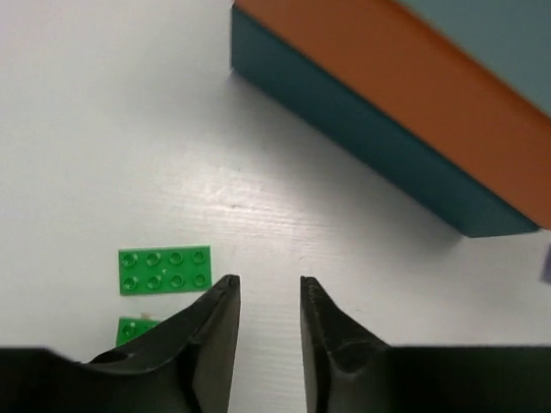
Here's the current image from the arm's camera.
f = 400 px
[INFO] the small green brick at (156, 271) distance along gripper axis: 8.4 cm
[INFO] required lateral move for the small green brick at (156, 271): left
